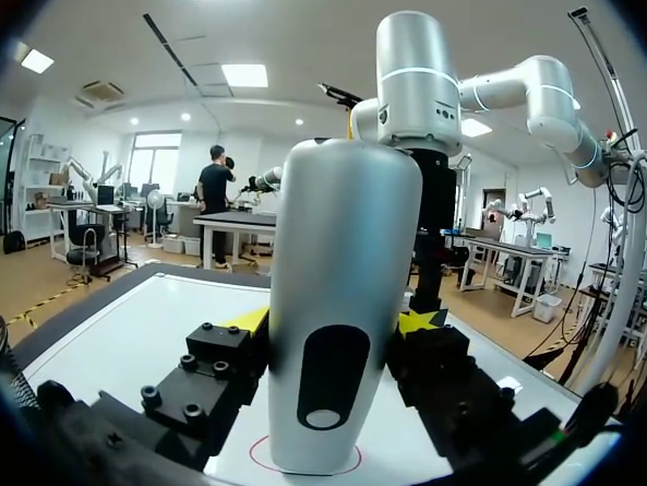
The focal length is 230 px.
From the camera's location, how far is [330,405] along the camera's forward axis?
76 millimetres

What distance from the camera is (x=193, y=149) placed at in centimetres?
447.6

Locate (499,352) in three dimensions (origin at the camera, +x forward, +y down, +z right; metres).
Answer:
(0.236, 0.166, 0.254)

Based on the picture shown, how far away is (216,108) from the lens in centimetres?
335.8

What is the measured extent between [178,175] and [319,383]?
19.094 ft

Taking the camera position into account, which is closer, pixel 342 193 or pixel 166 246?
pixel 342 193

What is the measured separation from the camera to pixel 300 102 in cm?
328.7

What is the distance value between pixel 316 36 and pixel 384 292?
2.555m

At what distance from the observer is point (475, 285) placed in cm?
282.8

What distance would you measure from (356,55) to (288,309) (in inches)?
108.54

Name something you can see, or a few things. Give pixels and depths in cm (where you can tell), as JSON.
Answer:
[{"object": "red ring", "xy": [261, 451]}, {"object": "probe", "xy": [333, 304], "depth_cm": 7.3}]

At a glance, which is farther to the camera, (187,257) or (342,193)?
(187,257)

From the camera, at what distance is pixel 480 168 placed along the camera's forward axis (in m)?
4.845

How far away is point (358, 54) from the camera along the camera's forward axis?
1.846 metres

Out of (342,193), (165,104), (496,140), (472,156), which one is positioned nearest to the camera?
(342,193)

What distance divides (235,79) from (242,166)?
2.388 m

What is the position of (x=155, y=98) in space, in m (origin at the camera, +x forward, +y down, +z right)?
(2.672, -2.491, -3.047)

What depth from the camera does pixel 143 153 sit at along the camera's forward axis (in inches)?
168.79
